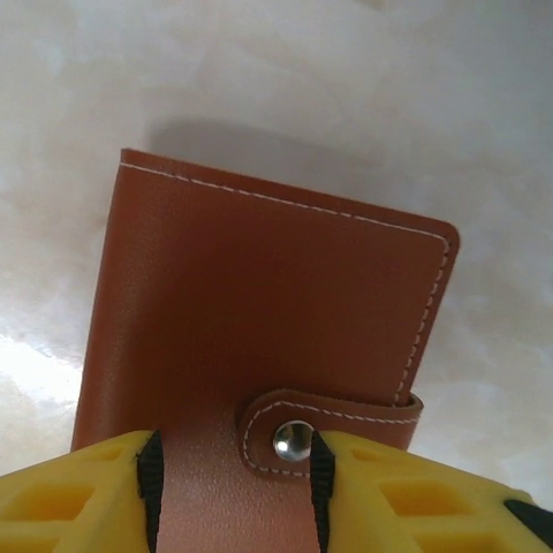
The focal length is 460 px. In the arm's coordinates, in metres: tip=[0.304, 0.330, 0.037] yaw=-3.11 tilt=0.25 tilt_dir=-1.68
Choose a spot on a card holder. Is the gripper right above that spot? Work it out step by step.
Card holder: at (258, 312)
Where the gripper would land: (237, 439)
Error right in the image: about 0.005 m
Error up in the image: about 0.028 m
Image right, in the arm's axes = (cos(yaw), sin(yaw)) = (cos(-3.11), sin(-3.11)) = (-1.000, -0.032)
Image up, in the arm's axes = (-sin(yaw), cos(yaw)) = (0.032, -1.000)
Move = error right * image right + error up * image up = 0.005 * (-1.000, -0.032) + 0.028 * (0.032, -1.000) = (-0.004, -0.028) m
Goal = tip + move = (0.304, 0.330) + (-0.004, -0.028) = (0.300, 0.302) m
Length of the move = sqrt((-0.004)^2 + (-0.028)^2) = 0.028 m
Lined up (within 0.02 m)? 0.028 >= 0.02, so no
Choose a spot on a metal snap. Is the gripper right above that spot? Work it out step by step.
Metal snap: at (293, 438)
Where the gripper would land: (237, 439)
Error right in the image: about 0.012 m
Error up in the image: about 0.000 m
Image right, in the arm's axes = (cos(yaw), sin(yaw)) = (cos(-3.11), sin(-3.11)) = (-1.000, -0.032)
Image up, in the arm's axes = (-sin(yaw), cos(yaw)) = (0.032, -1.000)
Move = error right * image right + error up * image up = 0.012 * (-1.000, -0.032) + 0.000 * (0.032, -1.000) = (-0.012, 0.000) m
Goal = tip + move = (0.304, 0.330) + (-0.012, 0.000) = (0.292, 0.330) m
Length of the move = sqrt((-0.012)^2 + 0.000^2) = 0.012 m
Lined up (within 0.02 m)? 0.012 < 0.02, so yes
